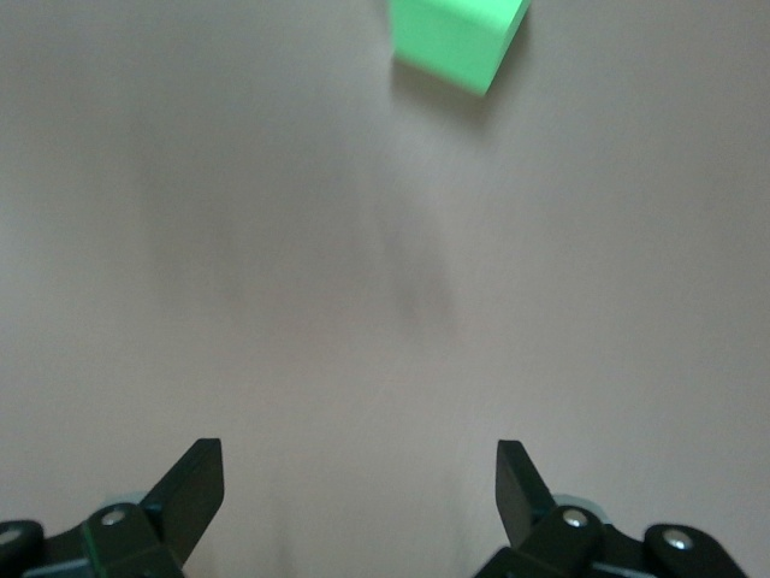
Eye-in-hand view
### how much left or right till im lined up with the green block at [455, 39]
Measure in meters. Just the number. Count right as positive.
+0.044

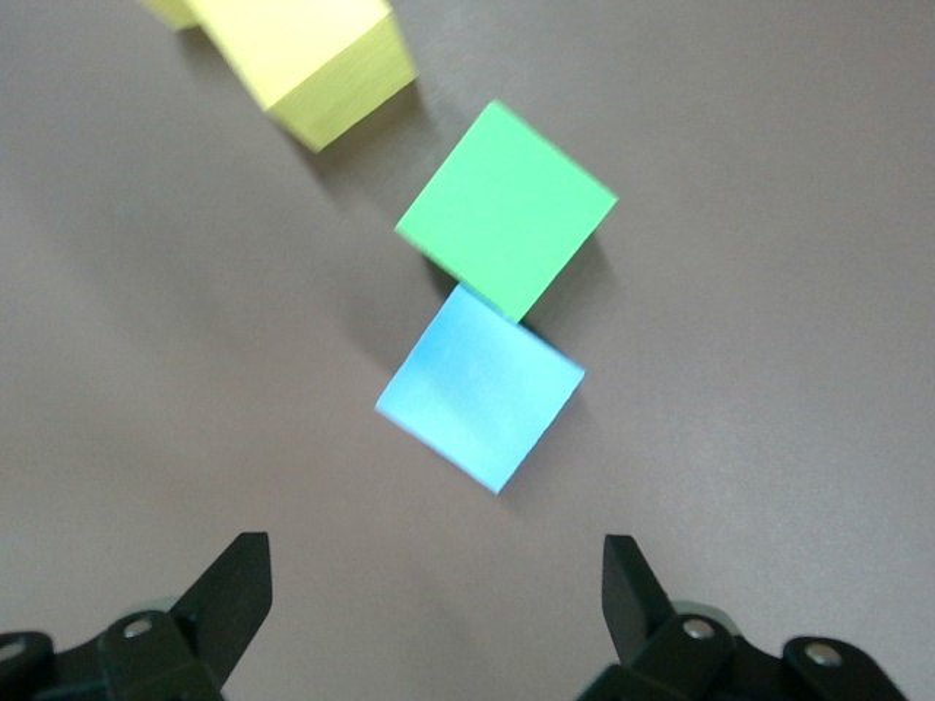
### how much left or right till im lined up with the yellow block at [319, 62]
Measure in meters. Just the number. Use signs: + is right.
-0.048

